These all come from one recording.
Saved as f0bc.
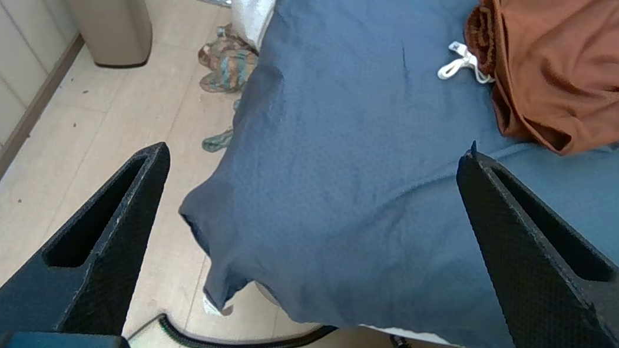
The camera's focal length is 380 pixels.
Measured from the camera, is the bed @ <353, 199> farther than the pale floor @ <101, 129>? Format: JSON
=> {"result": false}
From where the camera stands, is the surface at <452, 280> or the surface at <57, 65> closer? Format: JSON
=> {"result": "surface at <452, 280>"}
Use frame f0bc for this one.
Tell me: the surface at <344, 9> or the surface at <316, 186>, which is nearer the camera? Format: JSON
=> {"result": "surface at <316, 186>"}
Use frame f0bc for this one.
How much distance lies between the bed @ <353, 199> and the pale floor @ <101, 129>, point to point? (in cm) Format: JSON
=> {"result_cm": 80.6}
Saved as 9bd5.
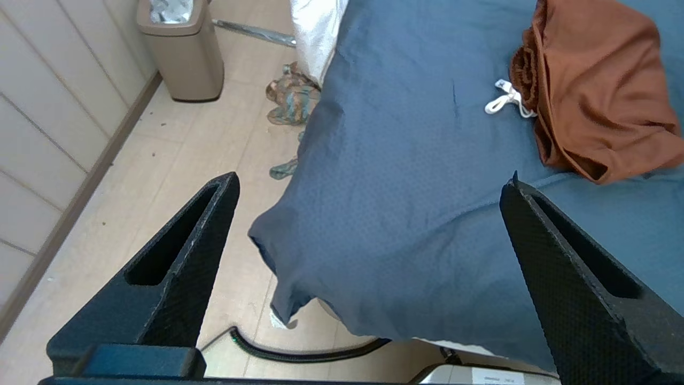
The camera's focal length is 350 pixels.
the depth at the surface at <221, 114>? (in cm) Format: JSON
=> {"result_cm": 104.5}
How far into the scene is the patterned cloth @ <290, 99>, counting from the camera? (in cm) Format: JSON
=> {"result_cm": 101.2}
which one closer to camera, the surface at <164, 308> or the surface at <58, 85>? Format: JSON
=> {"result": "surface at <164, 308>"}
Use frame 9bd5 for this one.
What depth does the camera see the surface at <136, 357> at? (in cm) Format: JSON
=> {"result_cm": 6.1}
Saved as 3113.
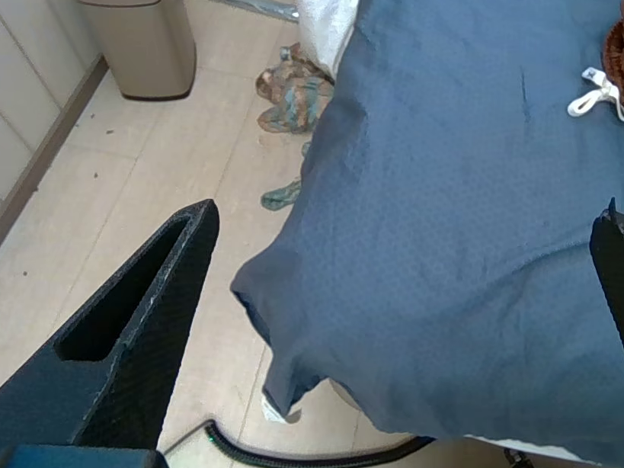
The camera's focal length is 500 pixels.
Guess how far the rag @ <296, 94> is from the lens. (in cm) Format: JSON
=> {"result_cm": 102.1}
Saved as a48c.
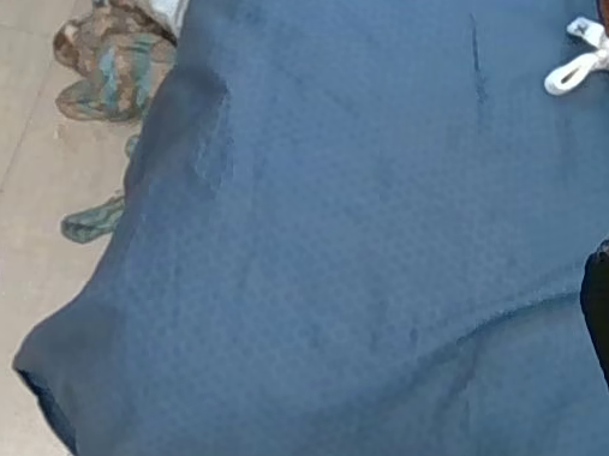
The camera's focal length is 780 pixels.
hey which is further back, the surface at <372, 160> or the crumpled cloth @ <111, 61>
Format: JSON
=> {"result": "crumpled cloth @ <111, 61>"}
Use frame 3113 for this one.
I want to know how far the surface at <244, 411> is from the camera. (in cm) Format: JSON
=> {"result_cm": 83.7}
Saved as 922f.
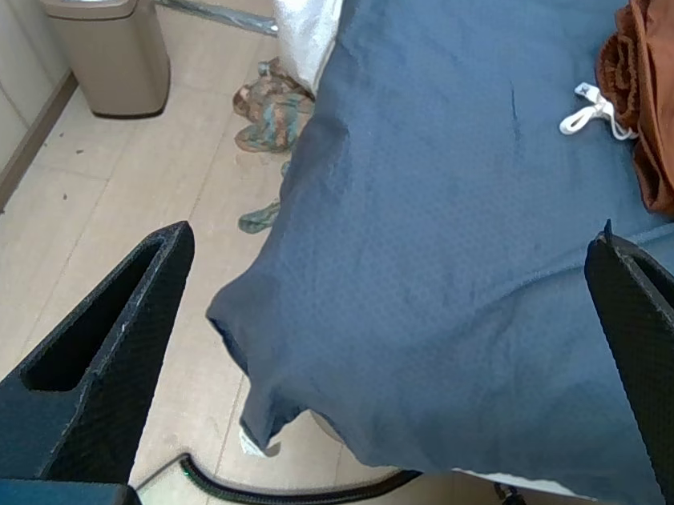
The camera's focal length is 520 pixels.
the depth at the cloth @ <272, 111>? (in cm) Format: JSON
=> {"result_cm": 102.0}
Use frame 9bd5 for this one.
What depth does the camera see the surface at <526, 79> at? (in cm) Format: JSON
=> {"result_cm": 45.9}
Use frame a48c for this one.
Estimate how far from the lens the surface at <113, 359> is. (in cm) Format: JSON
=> {"result_cm": 40.1}
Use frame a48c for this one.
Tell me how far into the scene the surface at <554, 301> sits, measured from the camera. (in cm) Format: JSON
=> {"result_cm": 43.3}
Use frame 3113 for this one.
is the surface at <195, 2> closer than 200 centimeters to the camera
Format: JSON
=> {"result": true}
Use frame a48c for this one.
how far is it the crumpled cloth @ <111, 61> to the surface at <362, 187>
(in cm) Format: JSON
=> {"result_cm": 66.9}
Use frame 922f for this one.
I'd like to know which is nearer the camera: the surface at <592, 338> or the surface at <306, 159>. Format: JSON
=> {"result": "surface at <592, 338>"}
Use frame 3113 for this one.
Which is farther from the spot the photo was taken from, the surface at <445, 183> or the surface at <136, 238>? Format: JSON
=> {"result": "surface at <136, 238>"}
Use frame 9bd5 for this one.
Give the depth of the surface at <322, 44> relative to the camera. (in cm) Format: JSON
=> {"result_cm": 87.9}
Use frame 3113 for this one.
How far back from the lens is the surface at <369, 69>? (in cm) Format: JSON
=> {"result_cm": 47.6}
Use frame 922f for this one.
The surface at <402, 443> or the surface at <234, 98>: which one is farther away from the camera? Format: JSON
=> {"result": "surface at <234, 98>"}
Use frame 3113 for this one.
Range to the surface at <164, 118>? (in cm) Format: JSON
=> {"result_cm": 107.9}
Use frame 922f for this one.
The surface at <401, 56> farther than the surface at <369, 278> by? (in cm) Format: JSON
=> {"result_cm": 9.3}
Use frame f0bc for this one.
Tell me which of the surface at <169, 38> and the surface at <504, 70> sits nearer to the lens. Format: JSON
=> {"result": "surface at <504, 70>"}
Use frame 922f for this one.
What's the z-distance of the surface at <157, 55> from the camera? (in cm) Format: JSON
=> {"result_cm": 101.5}
